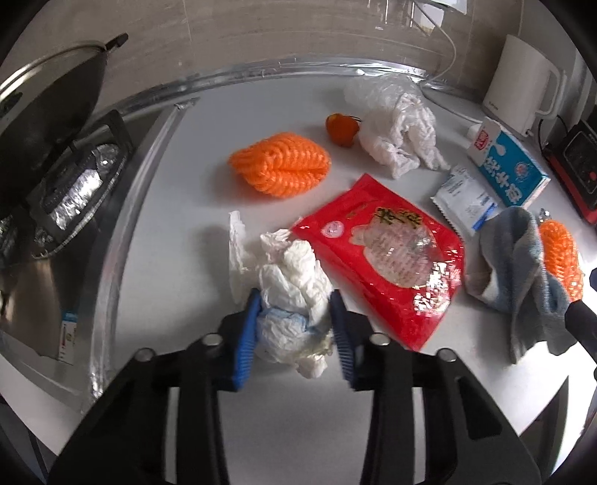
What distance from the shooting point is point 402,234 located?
5.85 inches

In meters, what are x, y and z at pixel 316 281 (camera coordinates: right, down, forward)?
(0.011, 0.019, 0.110)

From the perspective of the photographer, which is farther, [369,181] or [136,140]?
[136,140]

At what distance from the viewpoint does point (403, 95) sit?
15.7 cm

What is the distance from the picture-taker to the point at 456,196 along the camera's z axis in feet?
0.565

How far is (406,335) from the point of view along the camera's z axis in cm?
11.5

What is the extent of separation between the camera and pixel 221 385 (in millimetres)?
62

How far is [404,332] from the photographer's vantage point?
0.116m

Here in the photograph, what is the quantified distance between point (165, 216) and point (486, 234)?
0.944ft

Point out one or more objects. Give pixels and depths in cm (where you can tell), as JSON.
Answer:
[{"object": "red snack packet", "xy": [388, 250], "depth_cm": 14.3}, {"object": "lidded wok", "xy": [45, 123]}, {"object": "crumpled white tissue wad", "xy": [295, 276], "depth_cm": 10.8}, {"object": "white counter", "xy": [179, 209], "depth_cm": 18.1}]

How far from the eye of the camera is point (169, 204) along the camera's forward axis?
0.185 m

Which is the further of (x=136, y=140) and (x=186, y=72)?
(x=186, y=72)

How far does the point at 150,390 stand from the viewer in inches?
1.88

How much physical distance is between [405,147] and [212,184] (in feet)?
0.598

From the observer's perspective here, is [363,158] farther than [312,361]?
Yes

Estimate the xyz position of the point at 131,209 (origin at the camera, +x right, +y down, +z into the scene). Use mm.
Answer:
(-160, -33, 182)

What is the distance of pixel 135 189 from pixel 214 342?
0.674 ft

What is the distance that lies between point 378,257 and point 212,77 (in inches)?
16.96
